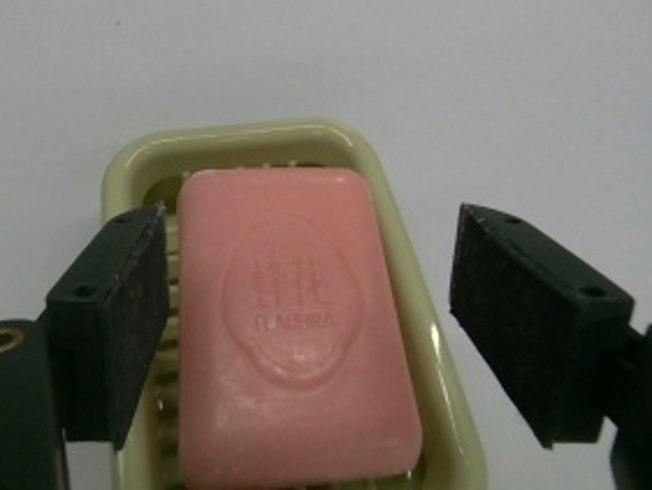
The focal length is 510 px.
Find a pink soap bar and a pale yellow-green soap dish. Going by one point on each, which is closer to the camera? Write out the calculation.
Pink soap bar: at (293, 326), depth: about 10.8 cm
Pale yellow-green soap dish: at (254, 140), depth: about 15.7 cm
Depths: 10.8 < 15.7
Closer: pink soap bar
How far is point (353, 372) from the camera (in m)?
0.10
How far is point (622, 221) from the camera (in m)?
0.19
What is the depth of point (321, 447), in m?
0.10
